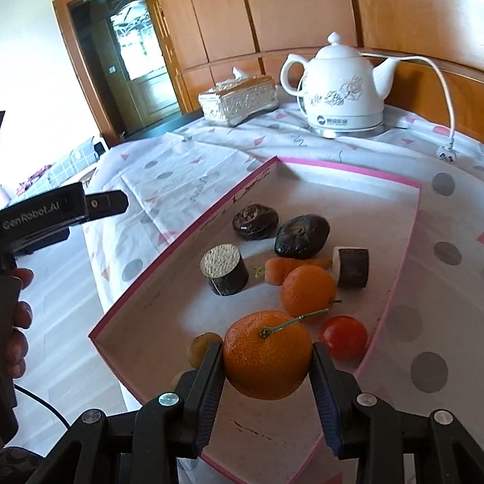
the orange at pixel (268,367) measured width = 3.6 cm.
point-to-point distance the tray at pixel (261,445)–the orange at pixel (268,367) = 7.7 cm.
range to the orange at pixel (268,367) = 9.7 cm.
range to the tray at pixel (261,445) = 13.6 cm.
